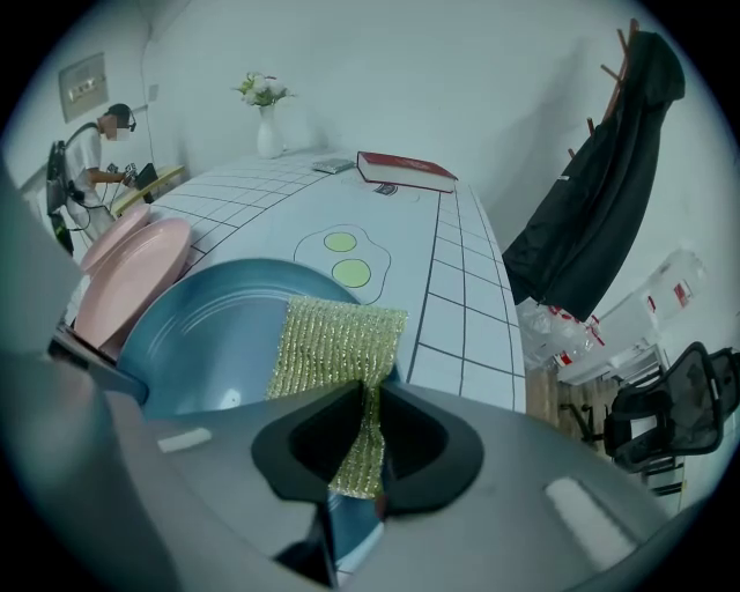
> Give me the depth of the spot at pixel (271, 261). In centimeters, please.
15.5 cm
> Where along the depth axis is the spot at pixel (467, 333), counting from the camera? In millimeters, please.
174 mm
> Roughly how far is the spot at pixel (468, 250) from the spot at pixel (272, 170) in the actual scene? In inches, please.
22.4 in
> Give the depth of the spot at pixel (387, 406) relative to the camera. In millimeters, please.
91 mm
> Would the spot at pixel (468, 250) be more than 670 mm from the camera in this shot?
No
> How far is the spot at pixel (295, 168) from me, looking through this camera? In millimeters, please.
434 mm
